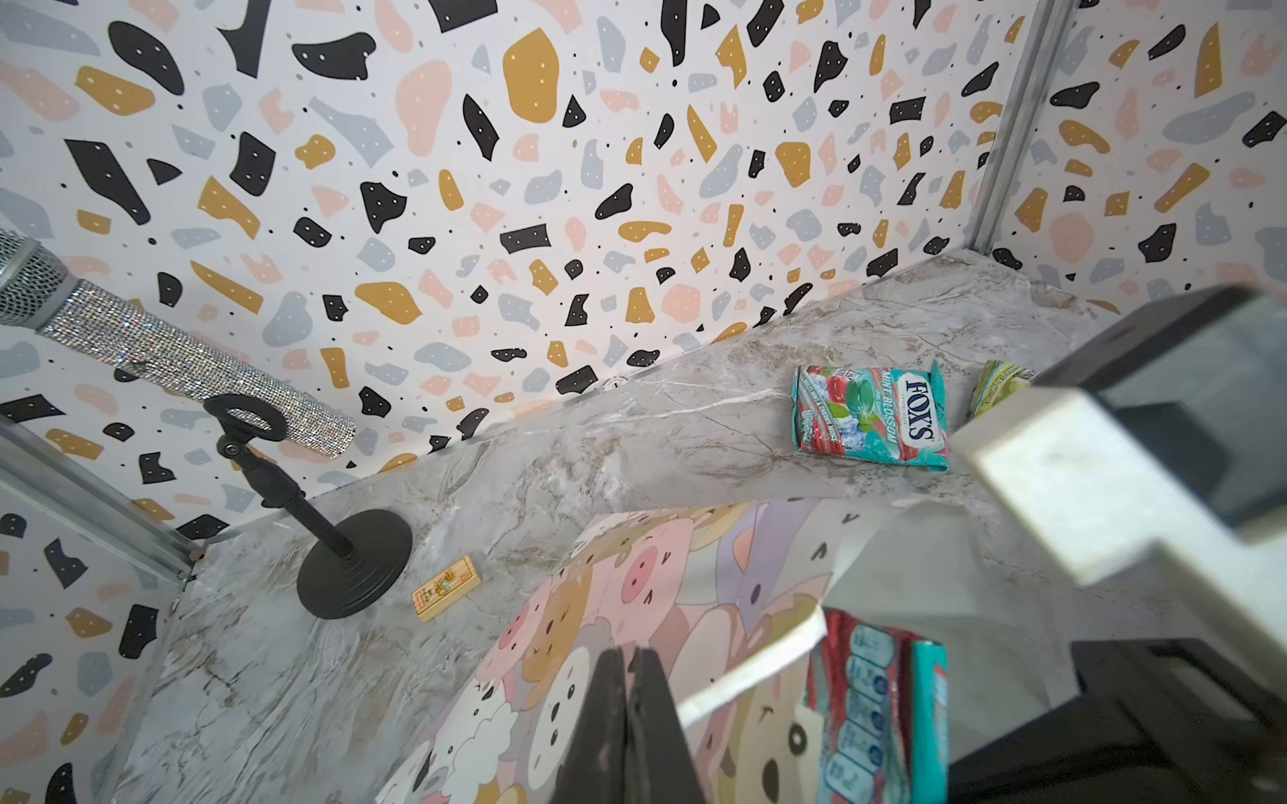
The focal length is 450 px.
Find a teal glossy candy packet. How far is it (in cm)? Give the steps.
Pixel: (869, 414)
Opposite edges: (794, 421), (945, 415)
Size in the image = sqrt((945 - 794)^2 + (421 - 415)^2) = 151 px
Real size ≈ 14.6 cm
Distance from the camera = focal length * real size / size in the image = 450 * 14.6 / 151 = 43.5 cm
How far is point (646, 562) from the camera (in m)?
0.192
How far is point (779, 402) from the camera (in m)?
0.535
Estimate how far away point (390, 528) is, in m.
0.494
